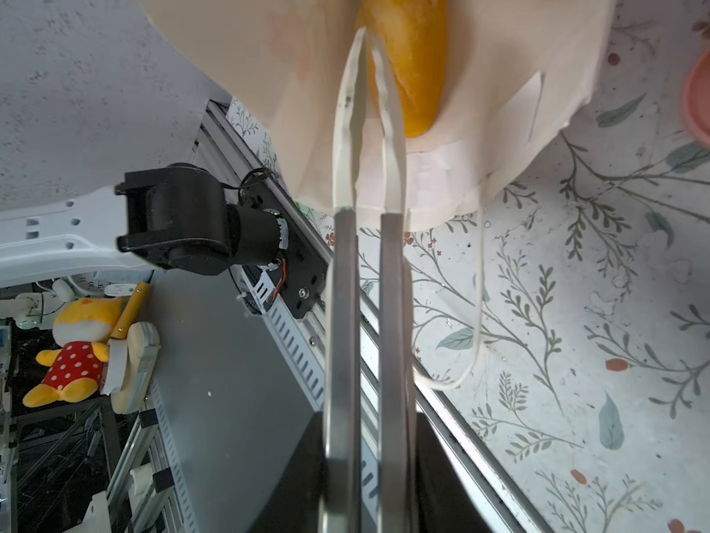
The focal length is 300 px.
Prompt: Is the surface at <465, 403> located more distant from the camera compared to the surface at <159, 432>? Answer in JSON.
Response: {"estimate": false}

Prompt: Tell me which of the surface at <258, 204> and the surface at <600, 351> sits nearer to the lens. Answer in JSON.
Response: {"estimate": "surface at <600, 351>"}

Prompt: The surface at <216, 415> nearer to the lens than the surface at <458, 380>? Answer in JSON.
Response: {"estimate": false}

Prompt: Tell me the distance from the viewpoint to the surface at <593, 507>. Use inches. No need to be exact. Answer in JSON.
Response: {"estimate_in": 7}

